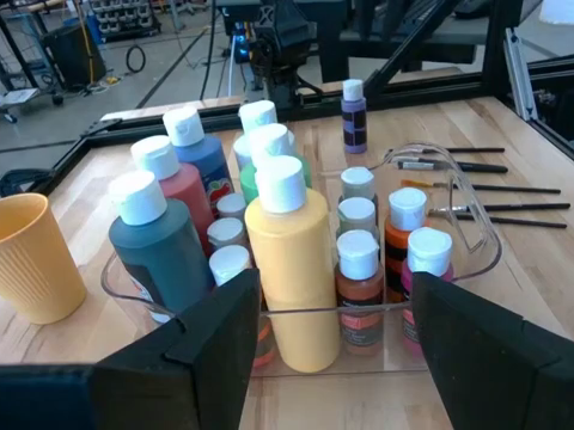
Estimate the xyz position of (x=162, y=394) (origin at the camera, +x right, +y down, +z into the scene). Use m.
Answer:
(-0.016, 0.023, 0.051)

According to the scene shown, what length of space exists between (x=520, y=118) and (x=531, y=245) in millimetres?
299

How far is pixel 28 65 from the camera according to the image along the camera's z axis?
3776 millimetres

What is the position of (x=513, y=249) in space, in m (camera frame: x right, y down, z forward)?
(0.217, 0.033, 0.361)

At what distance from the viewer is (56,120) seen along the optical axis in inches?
134.52

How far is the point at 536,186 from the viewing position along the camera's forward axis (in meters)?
0.431

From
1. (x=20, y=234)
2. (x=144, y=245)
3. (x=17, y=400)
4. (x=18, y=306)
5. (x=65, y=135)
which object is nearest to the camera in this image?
(x=17, y=400)

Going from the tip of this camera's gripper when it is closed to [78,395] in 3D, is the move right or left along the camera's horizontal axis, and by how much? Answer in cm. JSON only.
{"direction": "left", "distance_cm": 3.4}

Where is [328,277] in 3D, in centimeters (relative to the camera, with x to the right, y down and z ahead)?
(2.6, 3.9, 24.1)

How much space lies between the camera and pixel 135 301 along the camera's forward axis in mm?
255

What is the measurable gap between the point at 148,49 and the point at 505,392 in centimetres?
566.2

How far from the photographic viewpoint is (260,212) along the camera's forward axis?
0.222m

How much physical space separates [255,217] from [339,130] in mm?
446

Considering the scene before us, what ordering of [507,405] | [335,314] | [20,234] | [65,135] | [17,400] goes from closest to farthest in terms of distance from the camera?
[17,400] < [507,405] < [335,314] < [20,234] < [65,135]

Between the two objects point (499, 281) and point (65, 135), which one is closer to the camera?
point (499, 281)

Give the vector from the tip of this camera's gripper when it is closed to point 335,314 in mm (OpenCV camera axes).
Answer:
(16, 43, 134)

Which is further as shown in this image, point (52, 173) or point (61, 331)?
point (52, 173)

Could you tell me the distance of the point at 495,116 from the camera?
0.591 meters

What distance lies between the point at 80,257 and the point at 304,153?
0.327 m

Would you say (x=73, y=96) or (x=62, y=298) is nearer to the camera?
(x=62, y=298)

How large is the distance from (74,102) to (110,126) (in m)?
3.542

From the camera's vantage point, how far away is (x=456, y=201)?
434 mm

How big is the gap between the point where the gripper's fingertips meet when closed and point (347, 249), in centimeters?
14.0

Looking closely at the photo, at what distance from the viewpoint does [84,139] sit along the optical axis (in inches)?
28.16

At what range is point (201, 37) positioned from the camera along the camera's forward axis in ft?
15.181

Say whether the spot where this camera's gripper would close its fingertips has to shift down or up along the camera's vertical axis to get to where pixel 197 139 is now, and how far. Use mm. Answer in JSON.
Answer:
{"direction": "up", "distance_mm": 80}

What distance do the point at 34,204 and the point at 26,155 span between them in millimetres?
3089
